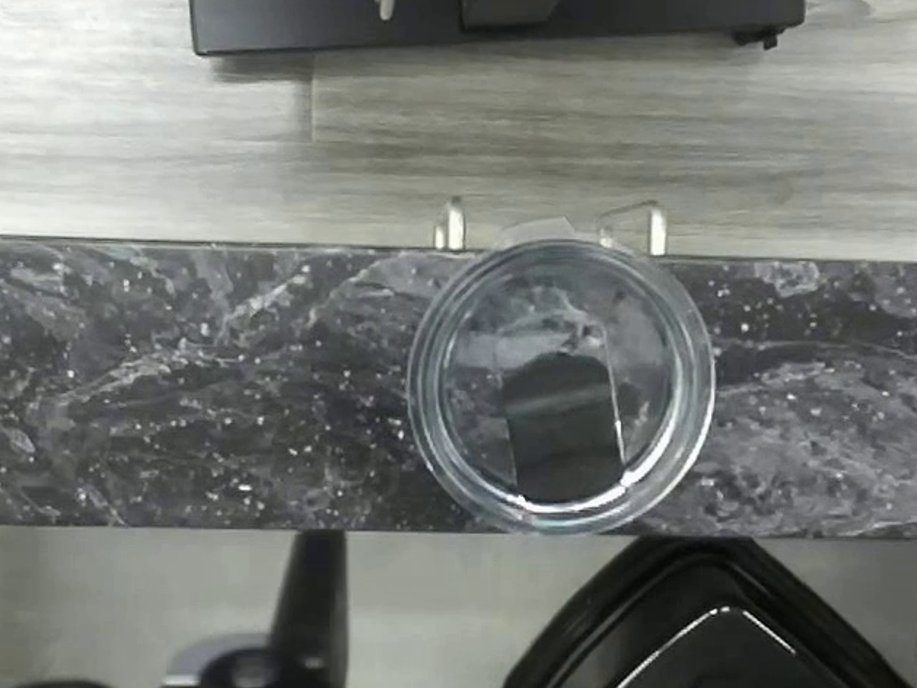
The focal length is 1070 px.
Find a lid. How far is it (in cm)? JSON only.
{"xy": [559, 365], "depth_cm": 31.1}
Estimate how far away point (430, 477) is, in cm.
32.6
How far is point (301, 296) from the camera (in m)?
0.315
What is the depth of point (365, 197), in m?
1.164
